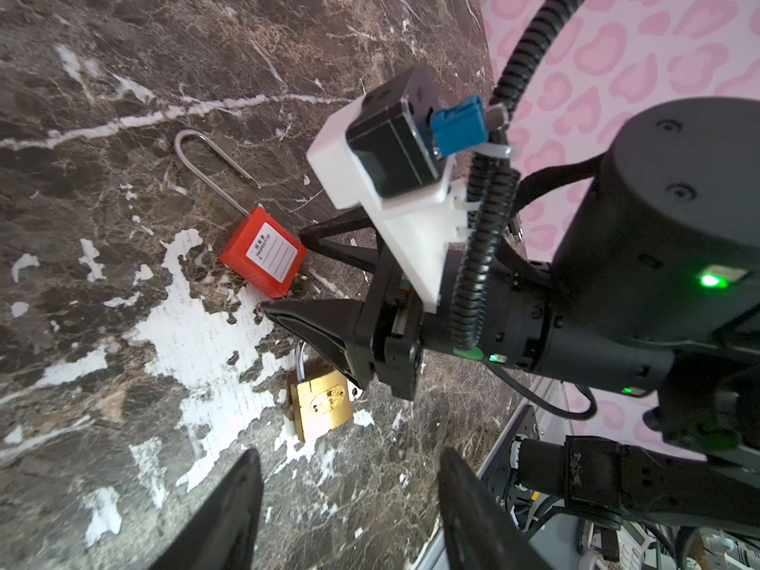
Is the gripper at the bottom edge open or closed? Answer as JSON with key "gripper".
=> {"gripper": "open"}
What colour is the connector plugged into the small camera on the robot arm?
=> Blue
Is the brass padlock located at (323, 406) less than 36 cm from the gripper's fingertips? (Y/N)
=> Y
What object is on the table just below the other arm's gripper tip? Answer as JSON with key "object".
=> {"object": "brass padlock"}
